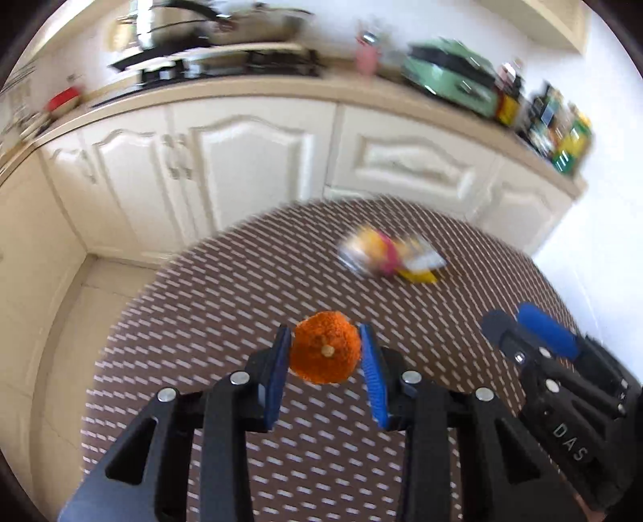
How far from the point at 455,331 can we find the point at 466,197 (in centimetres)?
52.7

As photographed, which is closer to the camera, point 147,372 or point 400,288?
point 147,372

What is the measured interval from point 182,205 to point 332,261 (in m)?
0.650

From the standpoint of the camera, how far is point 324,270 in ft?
0.672

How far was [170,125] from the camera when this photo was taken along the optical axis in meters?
0.444

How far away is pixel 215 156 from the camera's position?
52.7cm

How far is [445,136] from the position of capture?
44.3 centimetres

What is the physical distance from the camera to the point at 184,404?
68mm

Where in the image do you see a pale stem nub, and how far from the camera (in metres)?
(325, 347), 0.116 metres

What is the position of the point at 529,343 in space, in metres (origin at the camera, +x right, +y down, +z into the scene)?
(0.096, 0.035, 0.081)

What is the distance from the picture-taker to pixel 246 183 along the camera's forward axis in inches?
23.30

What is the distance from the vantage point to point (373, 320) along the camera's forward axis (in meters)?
0.181

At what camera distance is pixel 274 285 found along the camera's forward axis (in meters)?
0.190

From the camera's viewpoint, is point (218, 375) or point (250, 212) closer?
point (218, 375)

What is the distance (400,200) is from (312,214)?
115mm

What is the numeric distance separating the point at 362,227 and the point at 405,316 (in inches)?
3.96

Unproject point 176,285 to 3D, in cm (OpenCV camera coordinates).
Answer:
(-12.1, 1.4, 17.7)

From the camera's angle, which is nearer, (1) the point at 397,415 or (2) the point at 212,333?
(1) the point at 397,415
